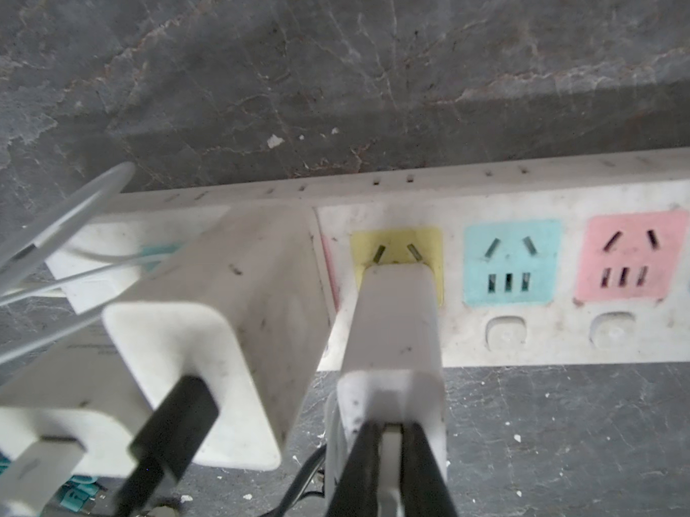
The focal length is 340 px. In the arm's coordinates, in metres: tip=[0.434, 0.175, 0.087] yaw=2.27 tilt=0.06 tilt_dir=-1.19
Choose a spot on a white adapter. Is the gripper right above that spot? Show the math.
White adapter: at (395, 319)
Where the gripper would land: (397, 438)
Gap right in the picture: about -0.002 m
Gap up in the picture: about 0.025 m
Picture right, in the arm's axes = (cos(yaw), sin(yaw)) = (cos(2.27), sin(2.27)) = (-0.644, 0.765)
Picture up, in the arm's axes = (-sin(yaw), cos(yaw)) = (-0.765, -0.644)
Move = gap right * picture right + gap up * picture up = -0.002 * (-0.644, 0.765) + 0.025 * (-0.765, -0.644) = (-0.018, -0.018) m
New position = tip + move = (0.434, 0.175) + (-0.018, -0.018) = (0.416, 0.157) m
Distance to move = sqrt((-0.018)^2 + (-0.018)^2) = 0.025 m
Lined up (within 0.02 m)? 0.025 >= 0.02, so no
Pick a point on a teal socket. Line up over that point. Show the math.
Teal socket: at (509, 263)
Where the gripper would land: (397, 438)
Gap right in the picture: about 0.039 m
Gap up in the picture: about 0.026 m
Picture right, in the arm's axes = (cos(yaw), sin(yaw)) = (cos(2.27), sin(2.27)) = (-0.644, 0.765)
Picture up, in the arm's axes = (-sin(yaw), cos(yaw)) = (-0.765, -0.644)
Move = gap right * picture right + gap up * picture up = 0.039 * (-0.644, 0.765) + 0.026 * (-0.765, -0.644) = (-0.045, 0.013) m
New position = tip + move = (0.434, 0.175) + (-0.045, 0.013) = (0.389, 0.188) m
Distance to move = sqrt((-0.045)^2 + 0.013^2) = 0.047 m
Lined up already (within 0.02 m)? 0.047 >= 0.02, so no
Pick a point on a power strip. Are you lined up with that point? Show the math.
Power strip: at (654, 333)
Where the gripper would land: (397, 438)
Gap right in the picture: about 0.101 m
Gap up in the picture: about -0.003 m
Picture right, in the arm's axes = (cos(yaw), sin(yaw)) = (cos(2.27), sin(2.27)) = (-0.644, 0.765)
Picture up, in the arm's axes = (-sin(yaw), cos(yaw)) = (-0.765, -0.644)
Move = gap right * picture right + gap up * picture up = 0.101 * (-0.644, 0.765) + (-0.003) * (-0.765, -0.644) = (-0.063, 0.079) m
New position = tip + move = (0.434, 0.175) + (-0.063, 0.079) = (0.371, 0.254) m
Distance to move = sqrt((-0.063)^2 + 0.079^2) = 0.101 m
Lined up (within 0.02 m)? 0.101 >= 0.02, so no
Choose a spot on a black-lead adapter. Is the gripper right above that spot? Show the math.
Black-lead adapter: at (220, 330)
Where the gripper would land: (397, 438)
Gap right in the picture: about -0.037 m
Gap up in the picture: about 0.039 m
Picture right, in the arm's axes = (cos(yaw), sin(yaw)) = (cos(2.27), sin(2.27)) = (-0.644, 0.765)
Picture up, in the arm's axes = (-sin(yaw), cos(yaw)) = (-0.765, -0.644)
Move = gap right * picture right + gap up * picture up = -0.037 * (-0.644, 0.765) + 0.039 * (-0.765, -0.644) = (-0.006, -0.053) m
New position = tip + move = (0.434, 0.175) + (-0.006, -0.053) = (0.428, 0.122) m
Distance to move = sqrt((-0.006)^2 + (-0.053)^2) = 0.053 m
Lined up (within 0.02 m)? 0.053 >= 0.02, so no
